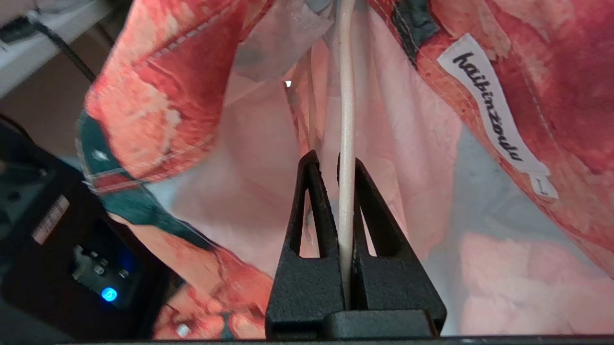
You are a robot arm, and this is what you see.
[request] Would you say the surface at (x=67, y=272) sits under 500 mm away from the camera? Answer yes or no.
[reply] Yes
